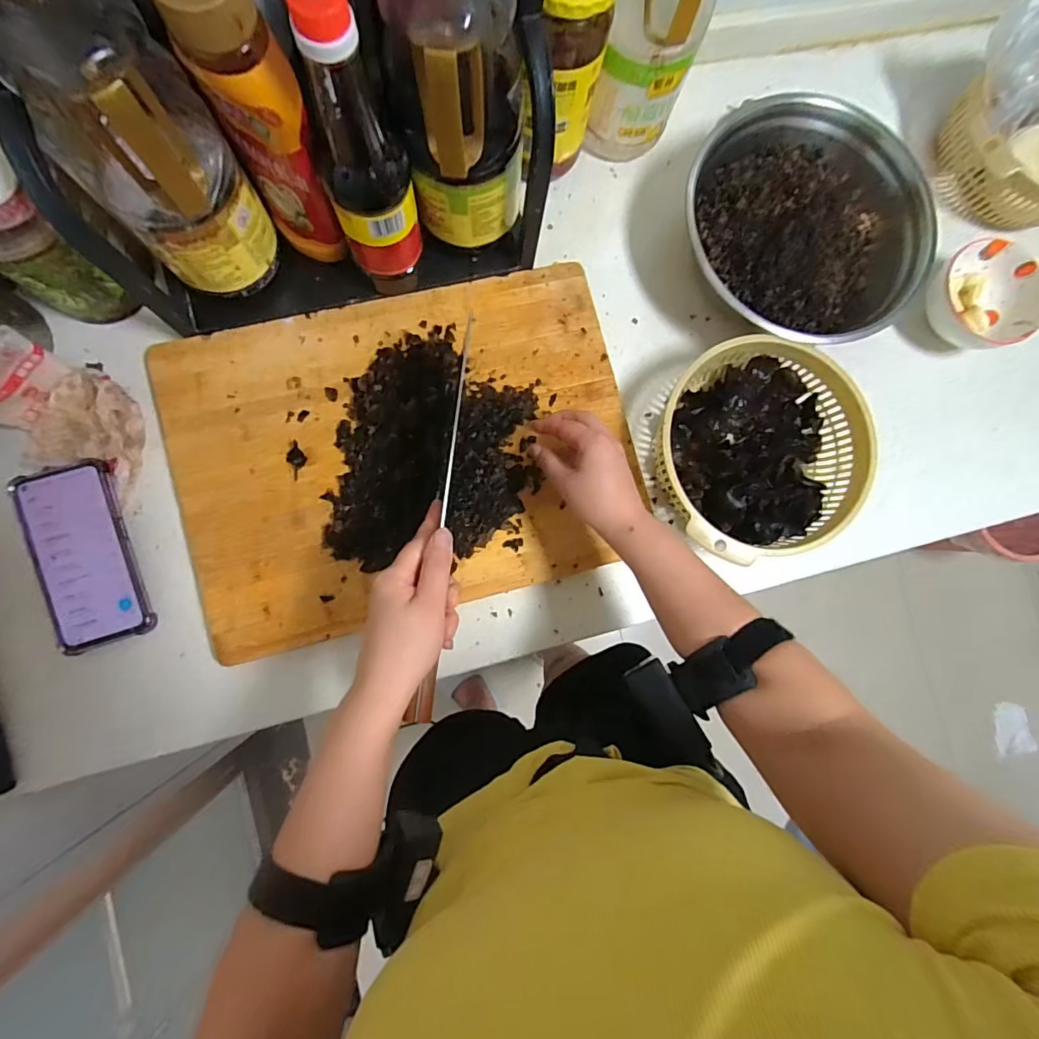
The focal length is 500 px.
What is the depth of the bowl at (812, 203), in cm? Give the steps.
Endpoints: (685, 218), (937, 218)
True span ≈ 24.9 cm
Span in pixels = 937 − 685 = 252 px
Distance = focal length × true span / span in pixels = 500 × 24.9 / 252 = 49.4 cm
